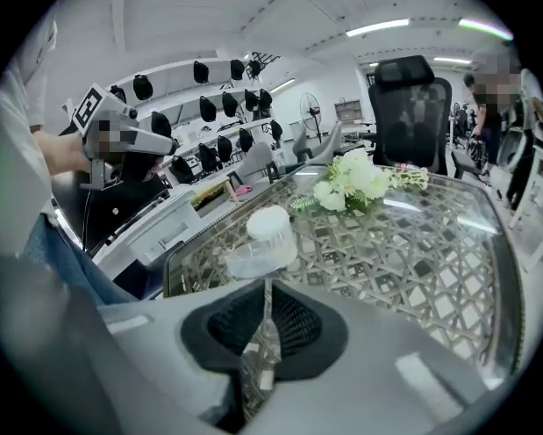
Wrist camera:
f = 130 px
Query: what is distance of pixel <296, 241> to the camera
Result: 0.233 meters
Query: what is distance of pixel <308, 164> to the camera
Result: 0.526 meters
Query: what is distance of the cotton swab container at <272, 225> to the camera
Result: 0.153 meters
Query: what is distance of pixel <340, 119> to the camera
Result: 3.495 meters
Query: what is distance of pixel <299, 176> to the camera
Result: 0.476 meters
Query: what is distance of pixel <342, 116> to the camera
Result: 3.383 meters
